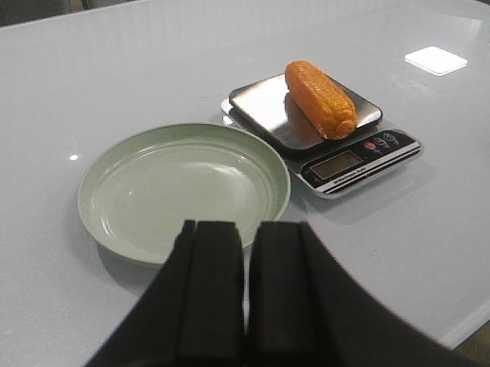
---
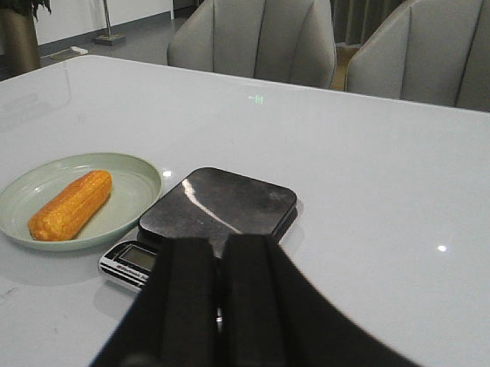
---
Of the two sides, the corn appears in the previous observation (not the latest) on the right.
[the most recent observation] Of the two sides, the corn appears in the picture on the left.
